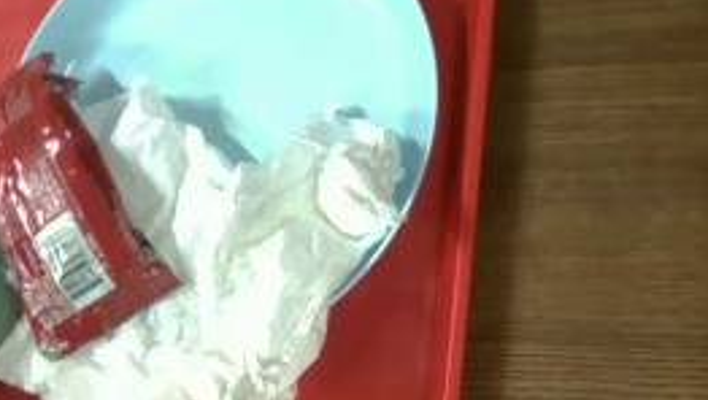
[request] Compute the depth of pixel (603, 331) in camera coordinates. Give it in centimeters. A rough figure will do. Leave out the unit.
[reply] 29
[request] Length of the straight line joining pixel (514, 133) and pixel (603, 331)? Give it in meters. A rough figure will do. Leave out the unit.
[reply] 0.08
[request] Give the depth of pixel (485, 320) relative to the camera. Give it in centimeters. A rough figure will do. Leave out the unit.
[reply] 30
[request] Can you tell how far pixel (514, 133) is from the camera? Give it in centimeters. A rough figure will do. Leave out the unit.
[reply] 32
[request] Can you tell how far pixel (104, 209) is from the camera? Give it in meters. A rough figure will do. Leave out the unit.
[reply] 0.31
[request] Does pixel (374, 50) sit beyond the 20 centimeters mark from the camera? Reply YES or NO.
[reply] YES.
